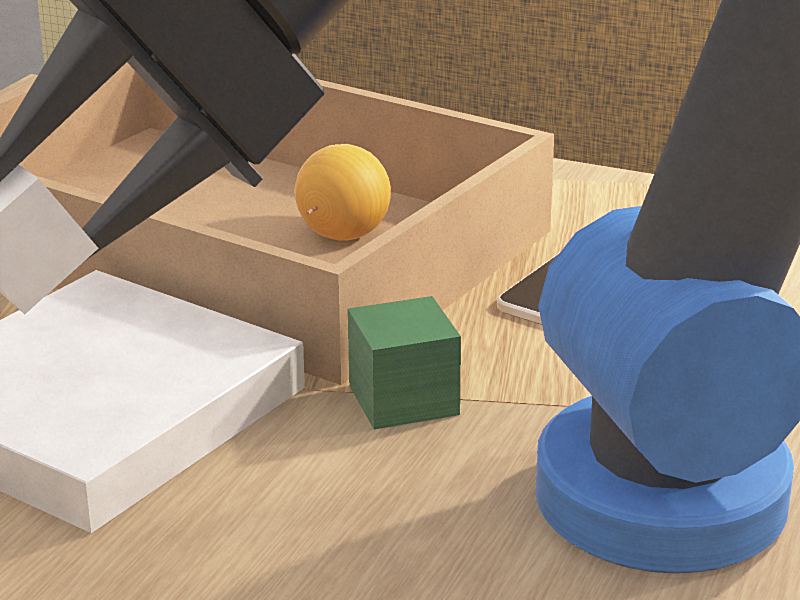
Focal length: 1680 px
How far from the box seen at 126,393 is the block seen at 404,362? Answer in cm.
My estimate is 15.8 cm.

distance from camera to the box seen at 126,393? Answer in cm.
Maybe 94.8 cm.

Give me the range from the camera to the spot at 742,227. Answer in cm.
The depth is 79.8 cm.

